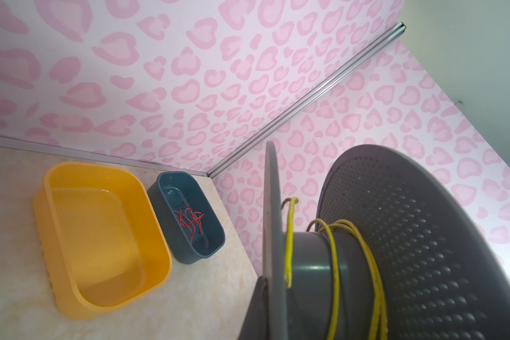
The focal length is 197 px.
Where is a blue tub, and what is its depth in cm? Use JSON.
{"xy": [168, 206], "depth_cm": 47.6}
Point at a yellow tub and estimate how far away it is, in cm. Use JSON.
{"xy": [47, 227], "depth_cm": 28.6}
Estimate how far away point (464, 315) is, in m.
0.062
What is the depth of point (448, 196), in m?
0.070
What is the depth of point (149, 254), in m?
0.414
